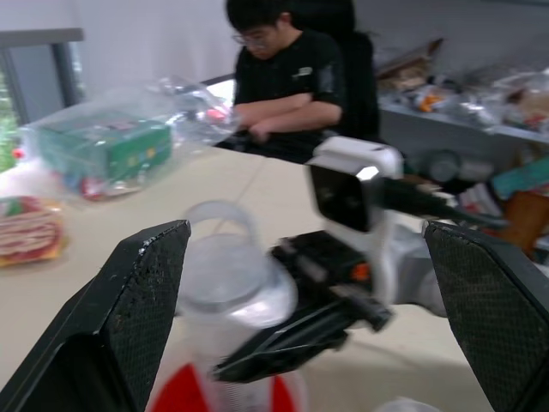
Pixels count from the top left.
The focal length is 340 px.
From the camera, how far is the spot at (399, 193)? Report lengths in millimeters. 175 mm
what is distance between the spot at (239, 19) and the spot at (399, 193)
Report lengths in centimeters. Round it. 99 cm
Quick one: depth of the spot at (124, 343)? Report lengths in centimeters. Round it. 6 cm
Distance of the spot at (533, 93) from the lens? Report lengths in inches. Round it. 53 in
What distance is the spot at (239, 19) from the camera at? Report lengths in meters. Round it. 0.98 m
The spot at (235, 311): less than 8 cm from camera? no
